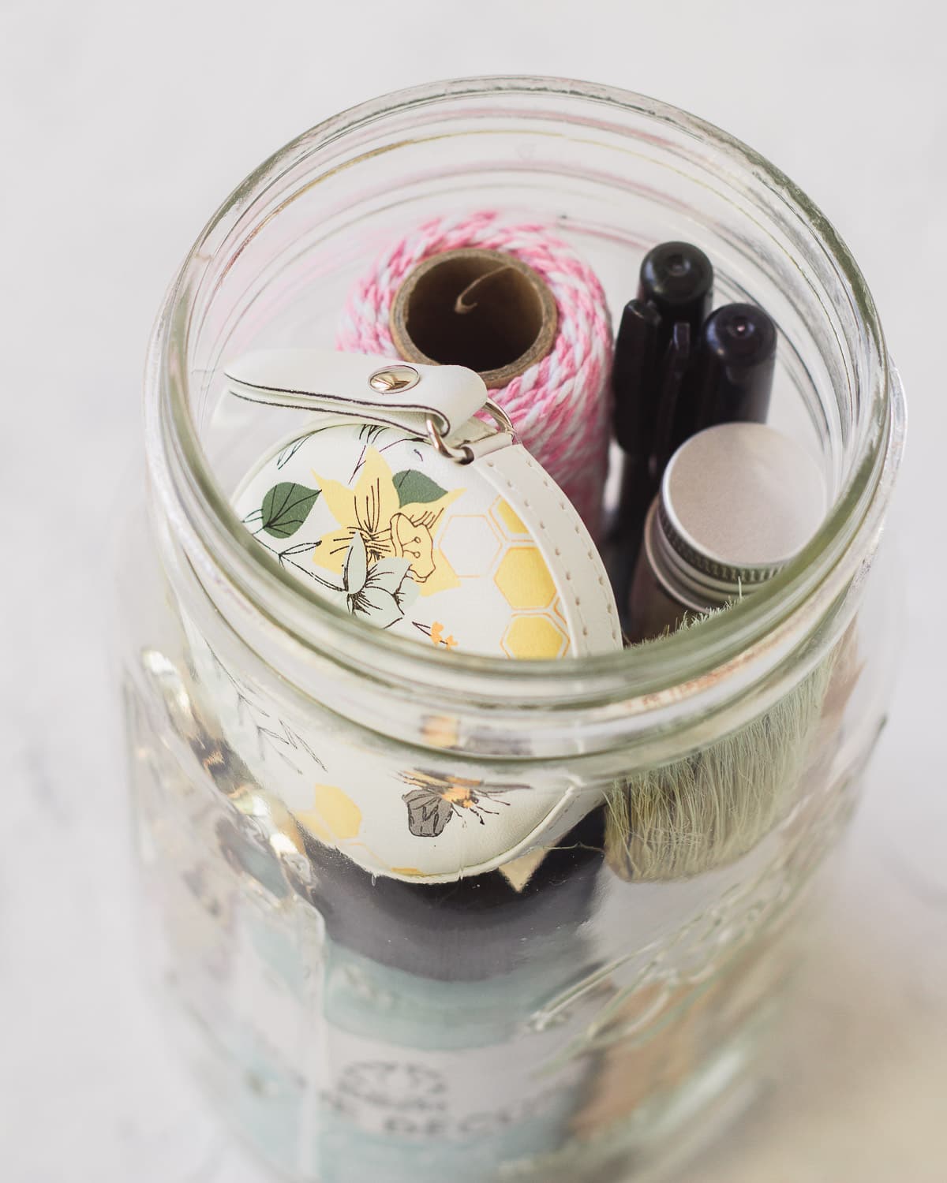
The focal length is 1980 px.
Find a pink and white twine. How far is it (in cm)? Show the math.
Location: (549, 383)
Endpoints: (412, 234), (606, 473)
Span in pixels = √((606 − 412)² + (473 − 234)²) = 308 px
Actual span ≈ 4.0 cm
Depth = focal length × actual span / span in pixels = 1980 × 4.0 / 308 = 25.7 cm
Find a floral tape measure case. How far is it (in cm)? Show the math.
Location: (424, 588)
Endpoints: (378, 361), (477, 872)
Span in pixels = √((477 − 378)² + (872 − 361)²) = 521 px
Actual span ≈ 6.1 cm
Depth = focal length × actual span / span in pixels = 1980 × 6.1 / 521 = 23.2 cm
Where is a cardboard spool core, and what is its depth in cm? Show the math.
Location: (475, 314)
Endpoints: (392, 305), (558, 323)
Span in pixels = √((558 − 392)² + (323 − 305)²) = 167 px
Actual span ≈ 2.2 cm
Depth = focal length × actual span / span in pixels = 1980 × 2.2 / 167 = 26.1 cm
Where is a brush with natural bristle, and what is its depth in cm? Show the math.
Location: (721, 785)
Endpoints: (617, 873), (856, 674)
Span in pixels = √((856 − 617)² + (873 − 674)²) = 311 px
Actual span ≈ 3.9 cm
Depth = focal length × actual span / span in pixels = 1980 × 3.9 / 311 = 24.8 cm
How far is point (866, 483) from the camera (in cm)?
22.3
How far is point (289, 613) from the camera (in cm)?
21.7
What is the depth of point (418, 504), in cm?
23.2
